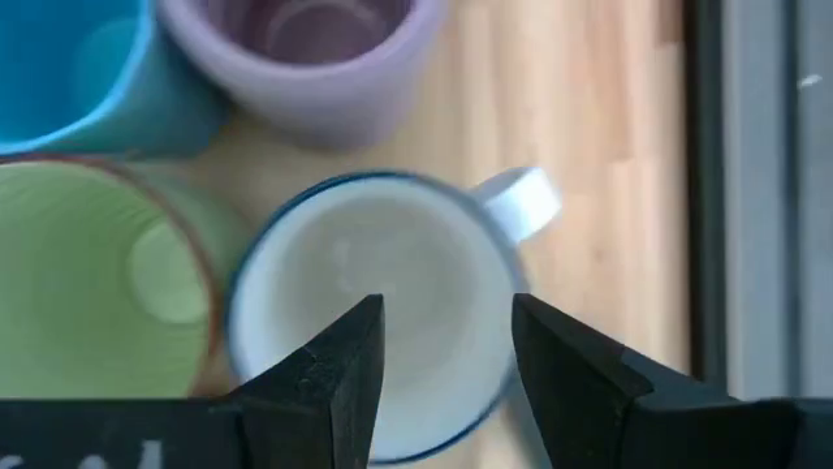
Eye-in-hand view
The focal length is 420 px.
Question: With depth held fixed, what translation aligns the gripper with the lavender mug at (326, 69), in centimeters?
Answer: Left: 3.7 cm; up: 5.8 cm.

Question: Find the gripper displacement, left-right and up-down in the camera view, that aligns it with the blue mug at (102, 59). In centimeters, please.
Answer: Left: 16.4 cm; up: 6.5 cm.

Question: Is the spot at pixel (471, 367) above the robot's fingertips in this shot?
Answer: No.

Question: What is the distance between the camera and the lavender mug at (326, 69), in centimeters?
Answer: 13.0 cm.

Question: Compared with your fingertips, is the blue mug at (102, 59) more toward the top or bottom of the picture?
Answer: Top.

